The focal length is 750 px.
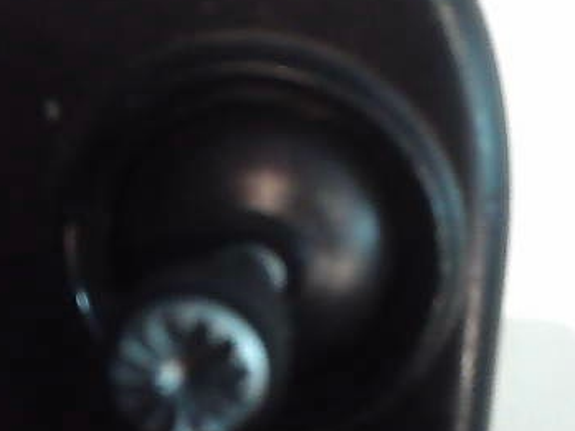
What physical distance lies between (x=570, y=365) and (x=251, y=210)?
0.214 feet

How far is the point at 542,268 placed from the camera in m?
0.10

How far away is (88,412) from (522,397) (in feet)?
0.21

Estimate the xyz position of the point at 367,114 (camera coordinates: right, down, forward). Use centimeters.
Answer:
(0.6, -0.8, 5.8)

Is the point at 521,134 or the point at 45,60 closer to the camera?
the point at 45,60

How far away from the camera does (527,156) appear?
0.10 meters

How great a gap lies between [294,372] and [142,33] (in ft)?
0.10

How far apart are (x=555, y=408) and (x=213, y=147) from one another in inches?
2.89

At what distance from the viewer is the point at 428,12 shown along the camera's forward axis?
5.8 centimetres

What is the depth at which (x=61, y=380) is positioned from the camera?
0.07 meters

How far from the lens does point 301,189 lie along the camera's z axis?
2.38 inches

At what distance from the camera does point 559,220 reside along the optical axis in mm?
97

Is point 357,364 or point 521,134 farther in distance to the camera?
point 521,134

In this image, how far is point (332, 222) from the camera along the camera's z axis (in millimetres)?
61

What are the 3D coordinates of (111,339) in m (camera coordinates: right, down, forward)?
(-0.014, 0.010, 0.063)

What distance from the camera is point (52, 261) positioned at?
0.219 ft

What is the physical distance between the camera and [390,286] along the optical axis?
0.204ft

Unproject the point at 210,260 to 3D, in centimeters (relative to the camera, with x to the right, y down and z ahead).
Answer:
(-0.6, 0.4, 6.1)

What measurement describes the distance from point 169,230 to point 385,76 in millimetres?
22
